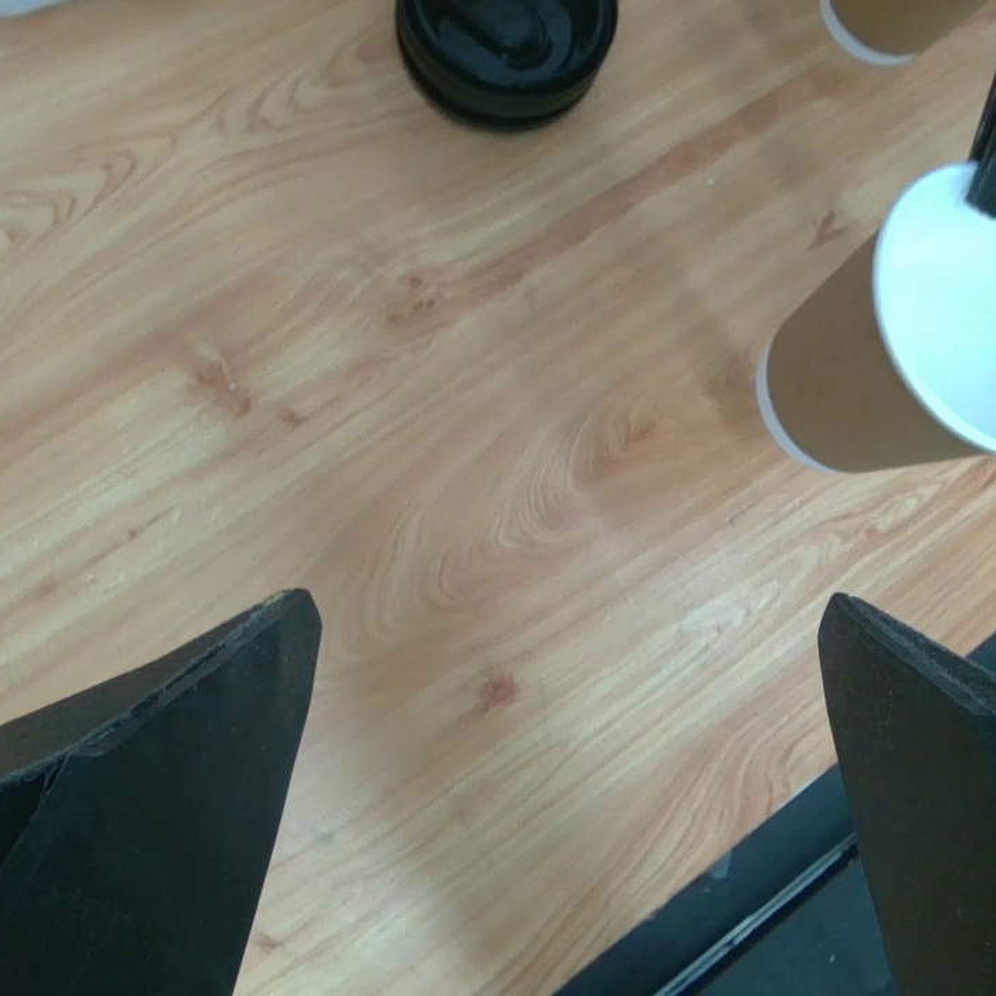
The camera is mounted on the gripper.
Fingertips to the kraft cup at column 944, row 357, what's the distance?
[A] 2.1 inches
[B] 12.0 inches
[C] 3.7 inches
[D] 6.7 inches

D

Forward distance along the tool axis, fingertips to the black lid at column 501, row 57?
[A] 8.0 inches
[B] 12.0 inches
[C] 17.9 inches

B

